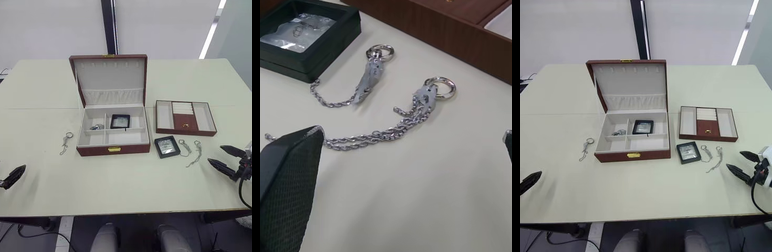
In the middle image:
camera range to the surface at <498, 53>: 16 cm
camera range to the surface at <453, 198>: 12 cm
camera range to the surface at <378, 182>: 13 cm
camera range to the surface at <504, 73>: 16 cm
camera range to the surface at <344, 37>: 20 cm
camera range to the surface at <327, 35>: 18 cm
